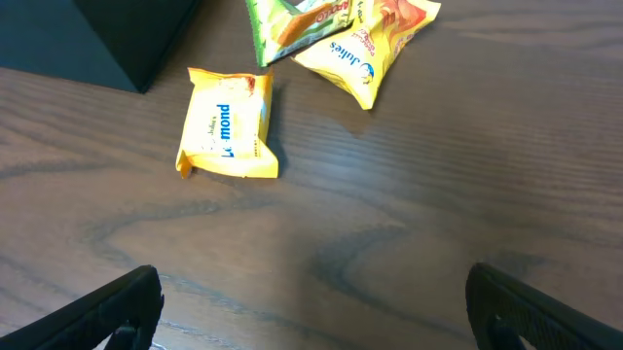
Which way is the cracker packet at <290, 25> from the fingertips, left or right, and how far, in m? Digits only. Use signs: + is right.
-0.014
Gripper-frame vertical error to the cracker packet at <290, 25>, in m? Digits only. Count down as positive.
-0.074
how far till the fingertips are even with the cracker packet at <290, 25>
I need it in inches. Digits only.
7.0
